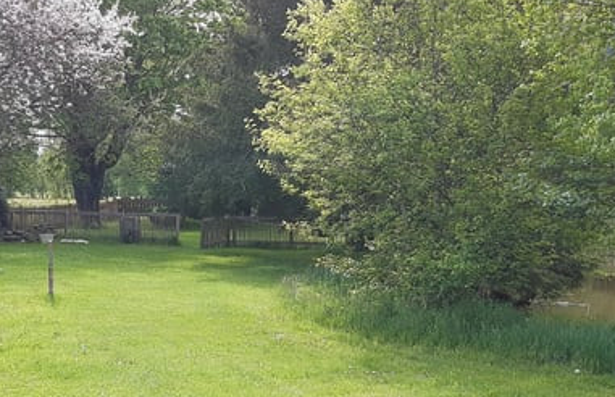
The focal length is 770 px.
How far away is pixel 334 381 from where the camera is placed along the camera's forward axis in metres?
7.71

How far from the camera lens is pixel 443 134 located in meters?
11.5

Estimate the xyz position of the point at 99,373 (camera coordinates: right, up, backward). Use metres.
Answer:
(-2.02, -1.70, -7.27)

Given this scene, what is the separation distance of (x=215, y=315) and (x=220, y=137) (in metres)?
14.3

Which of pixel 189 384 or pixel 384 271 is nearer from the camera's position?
pixel 189 384

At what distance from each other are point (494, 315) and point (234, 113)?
49.9 feet

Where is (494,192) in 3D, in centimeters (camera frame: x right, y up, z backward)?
(260, 8, -1100)

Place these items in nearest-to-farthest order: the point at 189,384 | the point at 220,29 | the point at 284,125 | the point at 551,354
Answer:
the point at 189,384 < the point at 551,354 < the point at 284,125 < the point at 220,29

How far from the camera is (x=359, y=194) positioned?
12.5 metres

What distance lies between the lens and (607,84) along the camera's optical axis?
9254mm

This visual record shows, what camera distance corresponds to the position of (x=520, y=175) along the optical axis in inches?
399

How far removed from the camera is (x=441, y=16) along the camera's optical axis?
12596 millimetres

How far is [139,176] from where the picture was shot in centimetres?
4350

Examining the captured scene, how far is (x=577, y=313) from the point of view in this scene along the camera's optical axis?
14605 mm

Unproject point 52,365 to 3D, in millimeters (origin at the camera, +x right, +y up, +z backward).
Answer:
(-2570, -1685, -7513)

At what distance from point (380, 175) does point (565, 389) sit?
4.79 metres

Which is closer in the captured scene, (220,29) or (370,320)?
(370,320)

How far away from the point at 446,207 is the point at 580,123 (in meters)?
2.73

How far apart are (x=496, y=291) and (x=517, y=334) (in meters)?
3.28

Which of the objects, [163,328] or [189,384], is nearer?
[189,384]

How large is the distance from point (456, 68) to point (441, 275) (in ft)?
10.2

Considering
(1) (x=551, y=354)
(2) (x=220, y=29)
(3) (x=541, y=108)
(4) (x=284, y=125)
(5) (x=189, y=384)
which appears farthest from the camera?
(2) (x=220, y=29)

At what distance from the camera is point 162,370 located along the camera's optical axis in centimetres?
754
